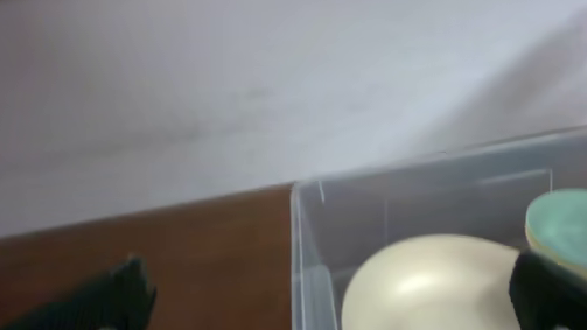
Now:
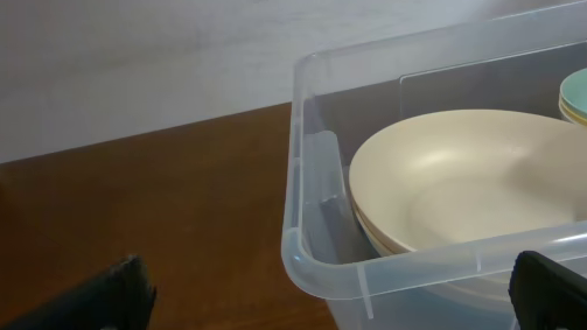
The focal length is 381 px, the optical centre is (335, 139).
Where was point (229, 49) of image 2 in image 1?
[224, 138]
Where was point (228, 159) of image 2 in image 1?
[221, 252]
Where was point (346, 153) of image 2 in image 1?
[334, 261]
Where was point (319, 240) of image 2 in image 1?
out of view
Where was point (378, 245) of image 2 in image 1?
out of view
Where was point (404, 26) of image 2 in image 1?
[388, 121]
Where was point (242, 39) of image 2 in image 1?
[237, 129]
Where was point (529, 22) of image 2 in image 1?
[498, 156]
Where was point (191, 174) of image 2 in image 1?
[186, 268]
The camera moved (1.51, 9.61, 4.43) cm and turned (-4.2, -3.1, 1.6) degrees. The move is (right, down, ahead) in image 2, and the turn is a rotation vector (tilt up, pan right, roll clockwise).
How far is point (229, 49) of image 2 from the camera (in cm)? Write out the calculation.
Match in image 1: (224, 138)
Lens distortion: small
With the camera's turn undone = (224, 138) rotated by (4.2, 3.1, -1.6) degrees = (245, 113)
Shift in y = 113 - 49 = 64 px
Pixels from centre = 113 - 139 = -26 px
Depth = (focal length * move down - pixels from centre * move ahead) / shift = (381 * 9.61 - (-26) * 4.43) / 64 = (3661.41 - (-115.18)) / 64 = 3776.59 / 64 = 59.0 cm
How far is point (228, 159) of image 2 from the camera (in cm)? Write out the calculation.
Match in image 1: (221, 252)
Lens distortion: small
With the camera's turn undone = (221, 252) rotated by (4.2, 3.1, -1.6) degrees = (248, 224)
Shift in y = 224 - 159 = 65 px
Pixels from centre = 224 - 139 = 85 px
Depth = (focal length * move down - pixels from centre * move ahead) / shift = (381 * 9.61 - 85 * 4.43) / 65 = (3661.41 - 376.55) / 65 = 3284.86 / 65 = 50.5 cm
